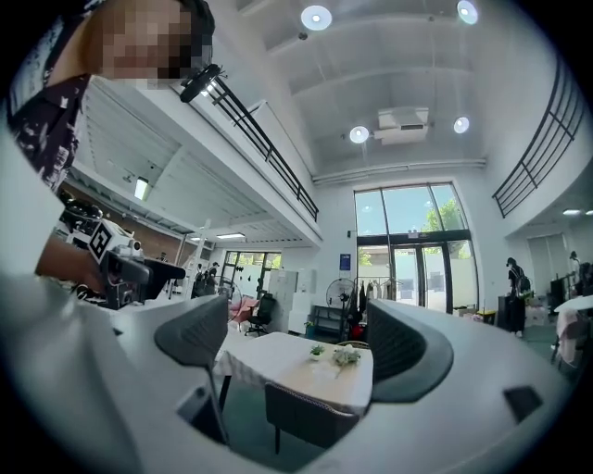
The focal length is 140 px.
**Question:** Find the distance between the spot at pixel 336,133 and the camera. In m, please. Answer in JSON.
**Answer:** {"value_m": 3.881}

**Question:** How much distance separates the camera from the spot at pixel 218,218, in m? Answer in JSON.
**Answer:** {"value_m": 3.639}

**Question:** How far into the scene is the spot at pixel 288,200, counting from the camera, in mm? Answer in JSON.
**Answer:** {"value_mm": 2496}

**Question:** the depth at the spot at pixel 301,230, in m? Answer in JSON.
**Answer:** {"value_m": 3.085}

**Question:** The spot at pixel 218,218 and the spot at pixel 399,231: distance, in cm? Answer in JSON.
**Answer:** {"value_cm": 526.0}

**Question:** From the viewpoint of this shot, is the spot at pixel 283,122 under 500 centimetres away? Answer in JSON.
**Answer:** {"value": true}

